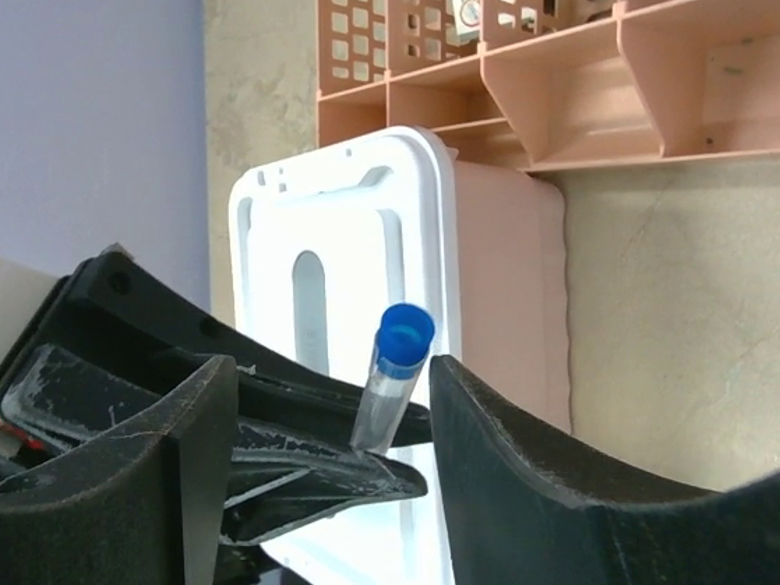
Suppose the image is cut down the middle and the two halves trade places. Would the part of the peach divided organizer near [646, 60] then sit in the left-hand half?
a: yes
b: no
a: yes
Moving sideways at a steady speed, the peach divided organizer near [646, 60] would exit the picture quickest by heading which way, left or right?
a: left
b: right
b: right
